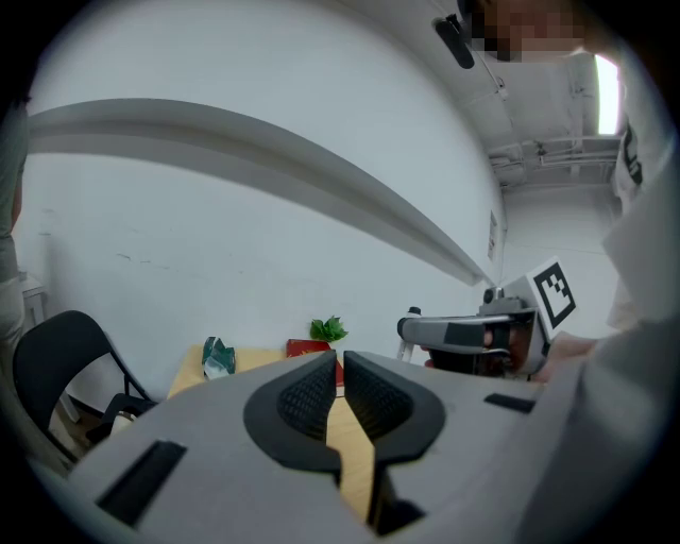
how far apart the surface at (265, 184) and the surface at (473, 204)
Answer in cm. That's roughly 153.8 centimeters.
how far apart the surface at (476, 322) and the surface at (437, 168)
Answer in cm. That's roughly 101.7 centimeters.
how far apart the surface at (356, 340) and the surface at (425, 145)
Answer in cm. That's roughly 114.7 centimeters.
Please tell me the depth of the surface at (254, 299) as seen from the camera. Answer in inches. That's 21.6 inches.
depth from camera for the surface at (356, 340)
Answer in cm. About 81.3 centimeters.
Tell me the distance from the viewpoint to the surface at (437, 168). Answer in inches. The camera is 29.7 inches from the surface at (437, 168).
